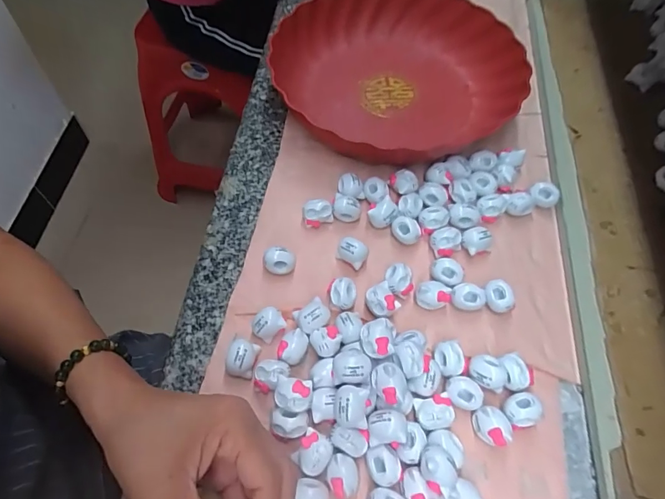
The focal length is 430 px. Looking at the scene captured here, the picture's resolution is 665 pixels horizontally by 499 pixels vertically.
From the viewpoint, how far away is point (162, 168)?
1.221 metres

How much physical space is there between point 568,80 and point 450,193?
220 millimetres

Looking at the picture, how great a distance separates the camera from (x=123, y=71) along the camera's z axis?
1037 millimetres

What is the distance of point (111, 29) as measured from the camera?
940 mm

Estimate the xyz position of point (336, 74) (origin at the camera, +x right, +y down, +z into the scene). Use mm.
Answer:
(3, -201, 500)

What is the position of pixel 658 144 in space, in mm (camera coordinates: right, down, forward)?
(303, -99, 439)

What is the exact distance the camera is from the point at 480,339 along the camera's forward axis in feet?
1.134

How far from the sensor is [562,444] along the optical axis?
314mm

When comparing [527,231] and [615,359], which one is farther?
[527,231]

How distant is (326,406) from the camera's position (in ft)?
0.956

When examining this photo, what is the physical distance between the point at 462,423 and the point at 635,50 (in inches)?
18.57

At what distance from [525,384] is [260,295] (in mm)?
203

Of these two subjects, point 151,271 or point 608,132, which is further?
point 151,271

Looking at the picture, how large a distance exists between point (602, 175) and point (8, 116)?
56.94 inches

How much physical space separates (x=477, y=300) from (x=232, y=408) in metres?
0.202

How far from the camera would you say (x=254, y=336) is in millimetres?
328

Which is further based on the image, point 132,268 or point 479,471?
point 132,268

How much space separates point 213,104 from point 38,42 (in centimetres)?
49.8

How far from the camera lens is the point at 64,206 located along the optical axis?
1343mm

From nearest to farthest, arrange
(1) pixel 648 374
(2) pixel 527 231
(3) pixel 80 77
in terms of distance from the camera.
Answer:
(1) pixel 648 374 < (2) pixel 527 231 < (3) pixel 80 77

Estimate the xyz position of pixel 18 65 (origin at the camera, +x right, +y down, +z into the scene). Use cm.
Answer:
(-85.6, -50.0, 110.0)

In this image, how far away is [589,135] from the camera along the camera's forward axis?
449mm

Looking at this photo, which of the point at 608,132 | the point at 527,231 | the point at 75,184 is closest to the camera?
the point at 527,231
